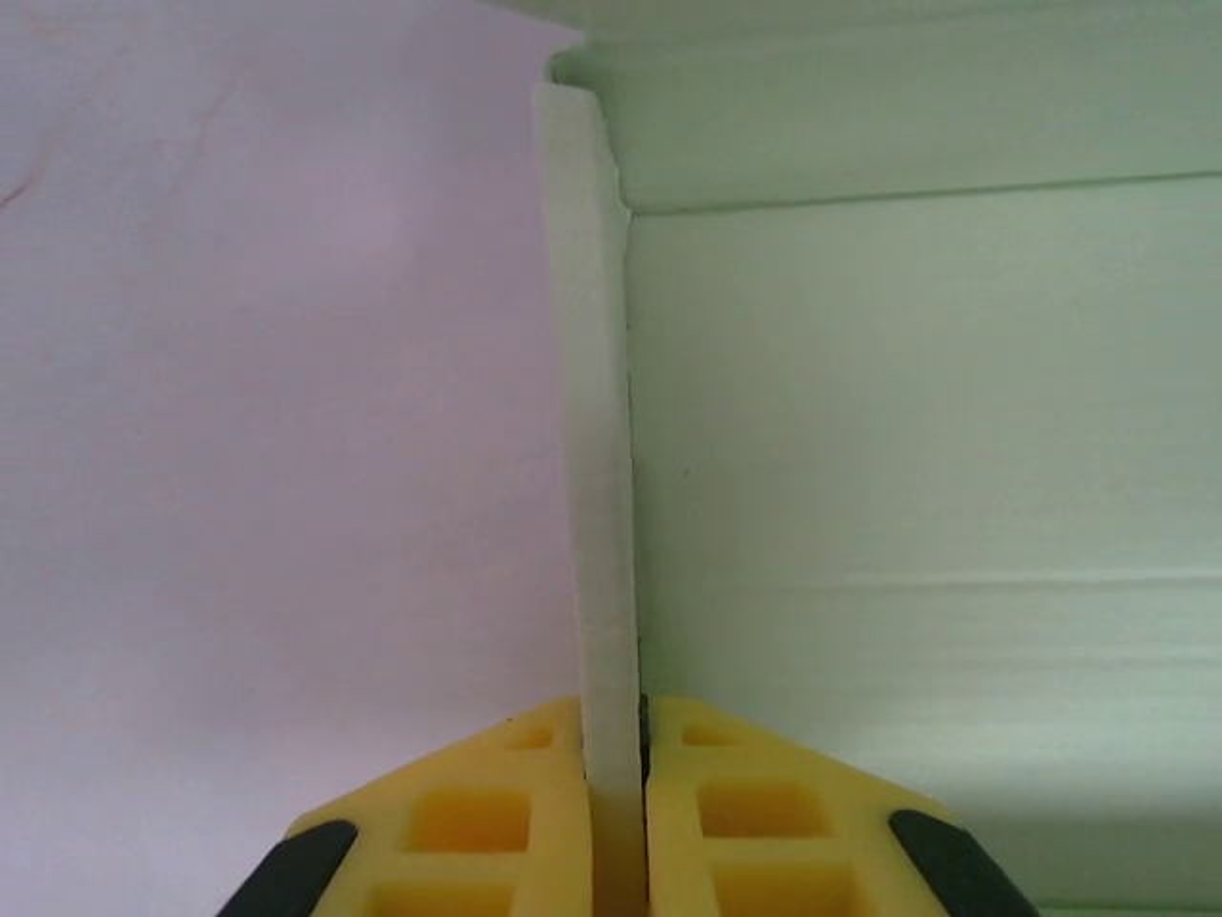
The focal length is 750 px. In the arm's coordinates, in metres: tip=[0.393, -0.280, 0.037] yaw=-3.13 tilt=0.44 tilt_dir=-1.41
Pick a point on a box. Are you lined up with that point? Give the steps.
Box: at (888, 249)
Spot straight below the gripper: (624, 737)
Gap right in the image ≈ 0.037 m
Gap up in the image ≈ 0.063 m
Image right, in the arm's axes = (cos(yaw), sin(yaw)) = (cos(-3.13), sin(-3.13)) = (-1.000, -0.012)
Image up, in the arm's axes = (-sin(yaw), cos(yaw)) = (0.012, -1.000)
Move = gap right * image right + gap up * image up = 0.037 * (-1.000, -0.012) + 0.063 * (0.012, -1.000) = (-0.036, -0.063) m
Goal = tip + move = (0.393, -0.280) + (-0.036, -0.063) = (0.357, -0.343) m
Distance to move = sqrt((-0.036)^2 + (-0.063)^2) = 0.073 m
Lined up (within 0.02 m)? 0.073 >= 0.02, so no
